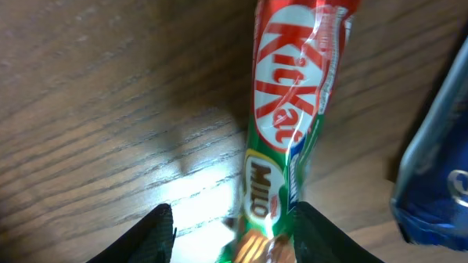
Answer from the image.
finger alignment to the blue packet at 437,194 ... right by 0.075 m, up by 0.012 m
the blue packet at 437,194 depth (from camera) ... 0.090 m
